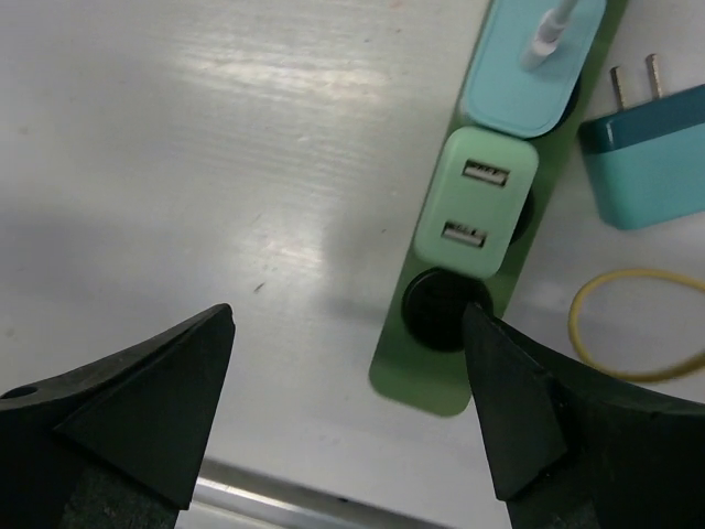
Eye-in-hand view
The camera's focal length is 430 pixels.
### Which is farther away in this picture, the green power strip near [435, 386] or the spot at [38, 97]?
spot at [38, 97]

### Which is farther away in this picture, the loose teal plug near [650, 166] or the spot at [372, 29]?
spot at [372, 29]

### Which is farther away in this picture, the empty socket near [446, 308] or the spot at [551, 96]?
empty socket near [446, 308]

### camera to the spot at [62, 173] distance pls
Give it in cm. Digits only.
22.8

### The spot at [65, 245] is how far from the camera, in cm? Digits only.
23.7

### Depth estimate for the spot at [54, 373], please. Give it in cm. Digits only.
25.7

